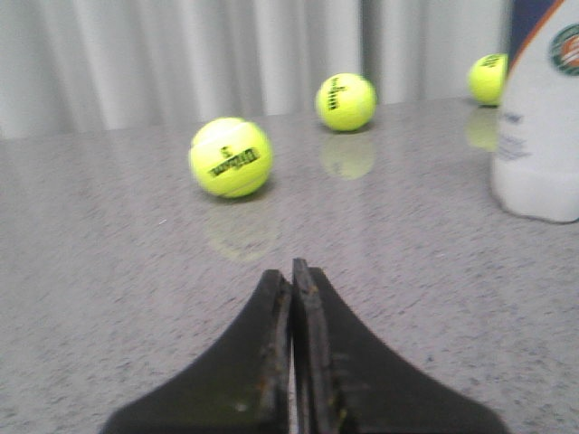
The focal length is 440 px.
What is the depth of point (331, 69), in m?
0.650
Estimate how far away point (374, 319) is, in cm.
23.2
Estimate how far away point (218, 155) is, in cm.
35.5
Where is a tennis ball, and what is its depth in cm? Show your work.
Position in the image: (230, 153)
Opposite edges: (189, 157), (271, 157)
Size in the image = 271 - 189 = 82 px
True size: about 6.8 cm
Distance = focal length * true size / size in the image = 440 * 6.8 / 82 = 36.5 cm
